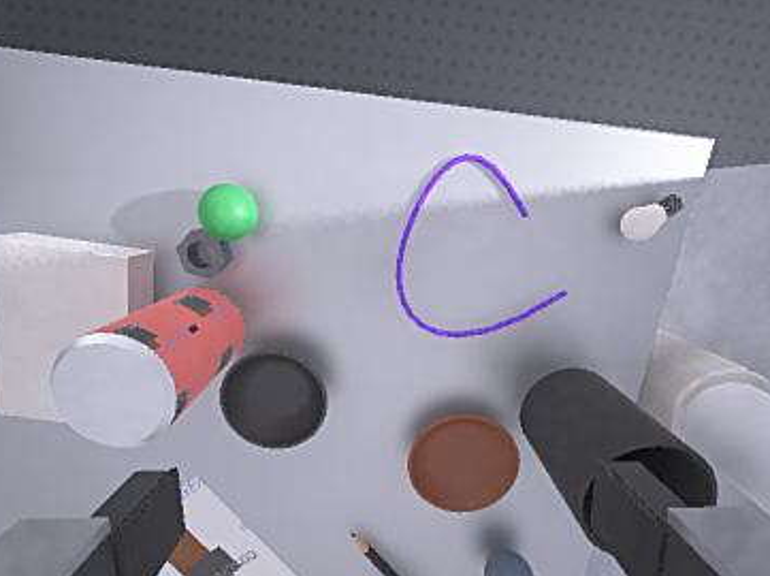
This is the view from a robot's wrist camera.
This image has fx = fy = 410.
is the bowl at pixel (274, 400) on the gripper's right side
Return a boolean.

False

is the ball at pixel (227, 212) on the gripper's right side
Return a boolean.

False

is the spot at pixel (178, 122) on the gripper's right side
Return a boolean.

False

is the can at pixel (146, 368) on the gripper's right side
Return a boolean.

False

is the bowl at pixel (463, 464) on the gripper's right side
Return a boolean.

True

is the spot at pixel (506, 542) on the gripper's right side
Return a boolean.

True

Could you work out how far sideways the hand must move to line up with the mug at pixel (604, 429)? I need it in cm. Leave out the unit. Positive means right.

+13.8

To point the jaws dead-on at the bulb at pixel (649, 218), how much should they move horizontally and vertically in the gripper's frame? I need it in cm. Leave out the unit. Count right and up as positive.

(+18.5, +7.5)

